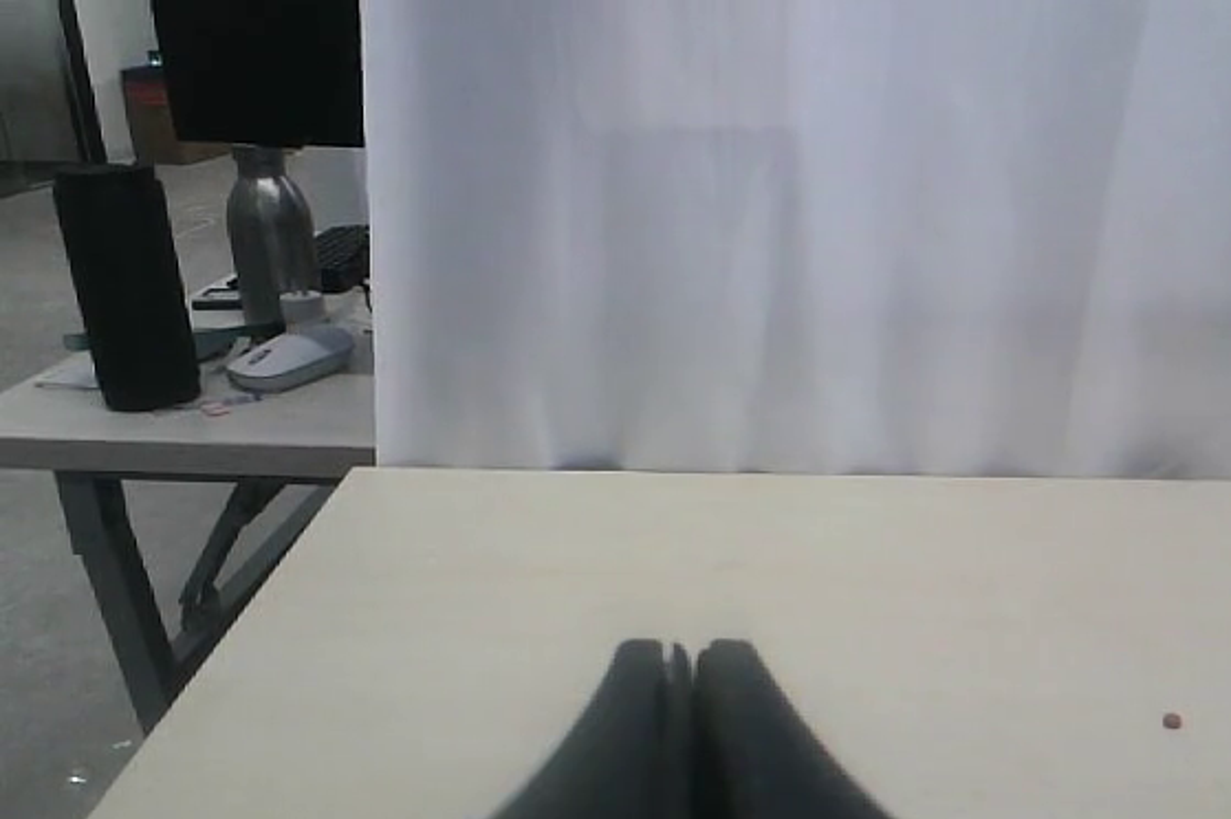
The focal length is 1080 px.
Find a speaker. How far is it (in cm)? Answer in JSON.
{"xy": [115, 221], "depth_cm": 82.3}
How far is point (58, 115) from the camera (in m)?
4.639
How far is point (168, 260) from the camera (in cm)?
86.7
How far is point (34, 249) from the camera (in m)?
3.971
